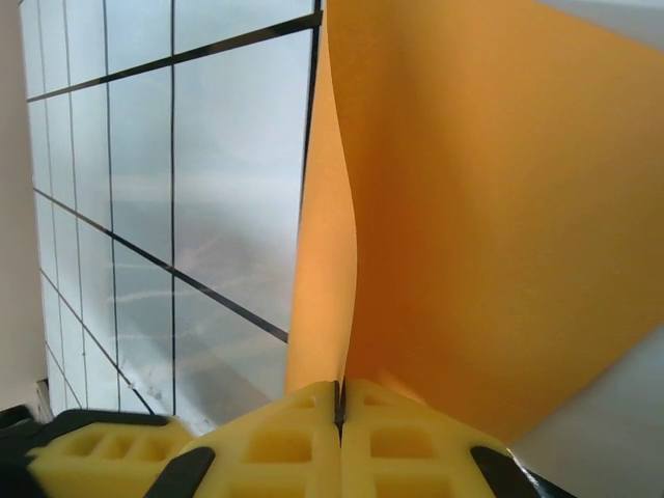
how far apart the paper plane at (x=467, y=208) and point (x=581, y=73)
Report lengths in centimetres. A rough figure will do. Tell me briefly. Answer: A string stretched from the paper plane at (x=467, y=208) to point (x=581, y=73) would measure 3 cm.
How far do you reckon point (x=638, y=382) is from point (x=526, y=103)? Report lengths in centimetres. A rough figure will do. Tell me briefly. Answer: Point (x=526, y=103) lies at a distance from point (x=638, y=382) of about 5 cm.
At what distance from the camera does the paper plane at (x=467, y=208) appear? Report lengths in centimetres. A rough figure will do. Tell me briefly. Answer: The camera is separated from the paper plane at (x=467, y=208) by 9 cm.
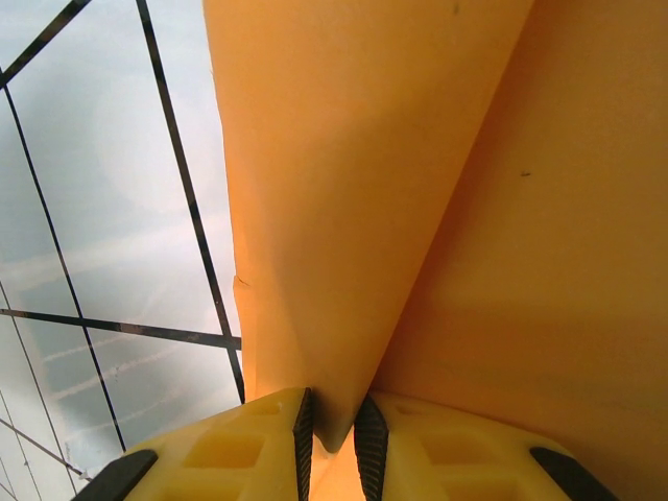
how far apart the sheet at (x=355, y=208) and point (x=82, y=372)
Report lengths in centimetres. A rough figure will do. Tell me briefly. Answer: A string stretched from the sheet at (x=355, y=208) to point (x=82, y=372) would measure 18 cm.
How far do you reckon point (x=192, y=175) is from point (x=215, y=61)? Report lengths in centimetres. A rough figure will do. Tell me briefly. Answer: Point (x=215, y=61) lies at a distance from point (x=192, y=175) of about 3 cm.
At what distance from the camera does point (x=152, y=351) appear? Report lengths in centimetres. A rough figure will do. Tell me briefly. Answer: The camera is separated from point (x=152, y=351) by 14 cm.
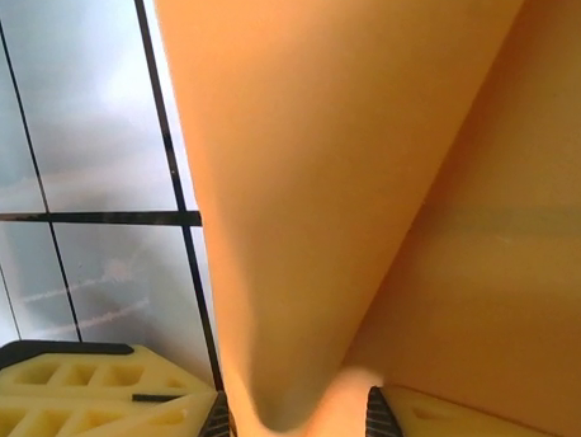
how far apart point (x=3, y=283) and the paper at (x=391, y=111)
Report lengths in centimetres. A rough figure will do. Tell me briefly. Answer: A string stretched from point (x=3, y=283) to the paper at (x=391, y=111) would measure 28 cm.
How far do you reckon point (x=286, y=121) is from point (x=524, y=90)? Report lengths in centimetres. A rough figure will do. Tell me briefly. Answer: Point (x=524, y=90) lies at a distance from point (x=286, y=121) of about 3 cm.
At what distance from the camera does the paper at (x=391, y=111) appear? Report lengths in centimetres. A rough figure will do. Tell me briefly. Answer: The camera is separated from the paper at (x=391, y=111) by 7 cm.
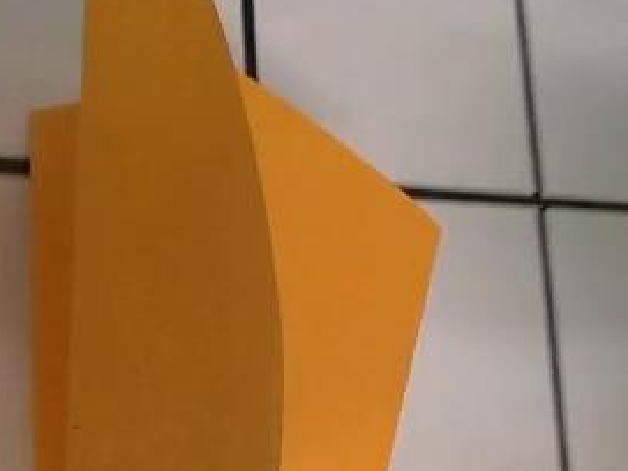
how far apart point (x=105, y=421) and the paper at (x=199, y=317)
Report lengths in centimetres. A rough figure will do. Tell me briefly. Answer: A string stretched from point (x=105, y=421) to the paper at (x=199, y=317) would measure 3 cm.
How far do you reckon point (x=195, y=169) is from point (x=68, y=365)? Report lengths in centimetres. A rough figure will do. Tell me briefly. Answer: Point (x=68, y=365) lies at a distance from point (x=195, y=169) of about 6 cm.
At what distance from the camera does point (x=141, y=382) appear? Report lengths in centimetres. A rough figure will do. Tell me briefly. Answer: The camera is separated from point (x=141, y=382) by 14 cm.
